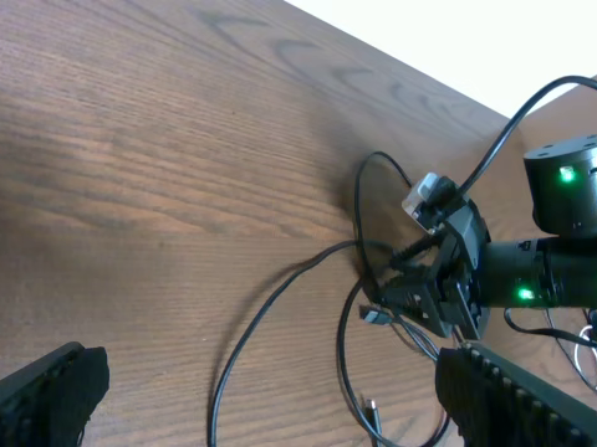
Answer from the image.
the spot at (582, 128) depth value: 94.7 cm
closest to lens, the spot at (134, 45) or the spot at (590, 49): the spot at (134, 45)
the spot at (327, 292) camera distance: 38.4 cm
depth of the spot at (575, 354): 70.3 cm
